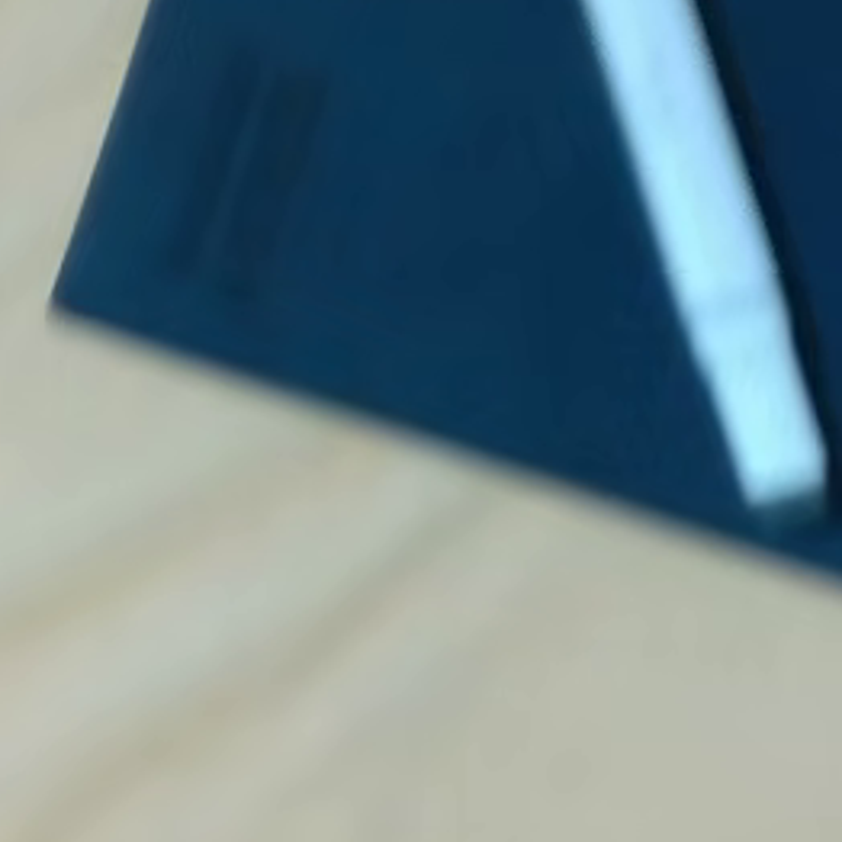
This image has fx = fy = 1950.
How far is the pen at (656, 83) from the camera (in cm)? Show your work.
Real size ~ 1.7 cm
Edges: (612, 97), (711, 67)
Size in pixels = sqrt((711 - 612)**2 + (97 - 67)**2) = 103 px
Depth = focal length * real size / size in pixels = 1950 * 1.7 / 103 = 32.2 cm
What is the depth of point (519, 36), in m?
0.336
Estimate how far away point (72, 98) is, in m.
0.356
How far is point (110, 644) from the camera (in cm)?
36.1
